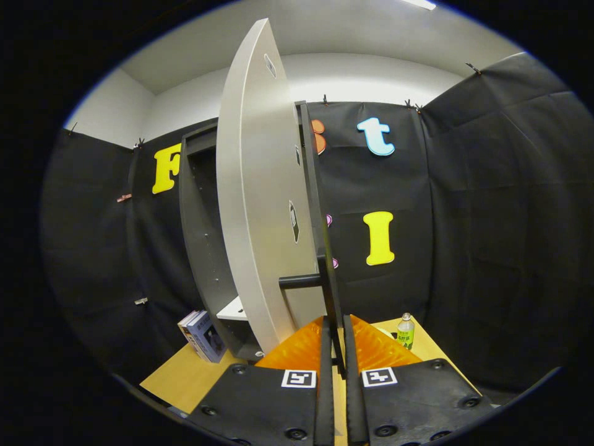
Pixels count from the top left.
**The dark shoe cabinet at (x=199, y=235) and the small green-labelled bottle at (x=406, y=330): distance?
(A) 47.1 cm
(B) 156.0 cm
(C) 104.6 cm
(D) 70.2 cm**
D

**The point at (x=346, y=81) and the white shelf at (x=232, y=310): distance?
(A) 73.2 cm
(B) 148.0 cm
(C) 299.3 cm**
B

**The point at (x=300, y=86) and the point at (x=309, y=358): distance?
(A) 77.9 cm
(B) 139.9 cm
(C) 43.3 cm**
B

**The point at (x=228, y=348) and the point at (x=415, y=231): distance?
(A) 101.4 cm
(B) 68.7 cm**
A

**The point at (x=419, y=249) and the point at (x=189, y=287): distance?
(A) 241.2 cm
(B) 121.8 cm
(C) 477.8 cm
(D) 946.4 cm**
B

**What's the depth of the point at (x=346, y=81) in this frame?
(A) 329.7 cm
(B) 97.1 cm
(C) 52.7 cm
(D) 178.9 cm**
B

